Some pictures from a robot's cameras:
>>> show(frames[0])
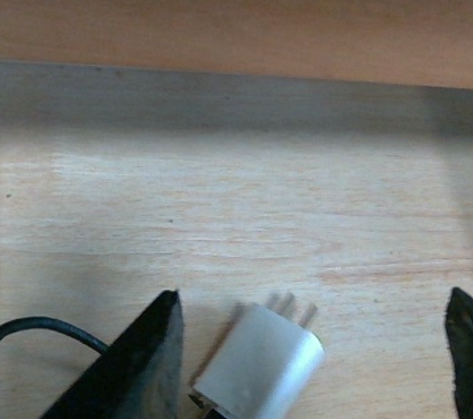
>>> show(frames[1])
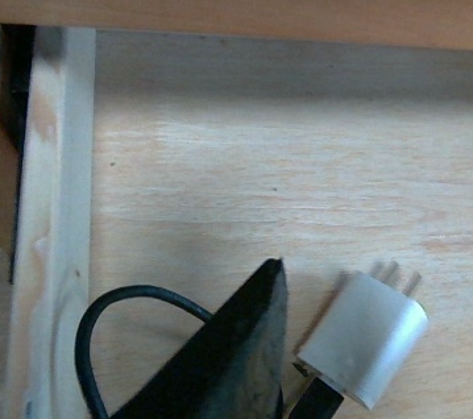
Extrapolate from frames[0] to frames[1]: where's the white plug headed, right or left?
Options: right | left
right
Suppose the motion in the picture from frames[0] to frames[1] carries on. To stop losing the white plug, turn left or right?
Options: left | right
right
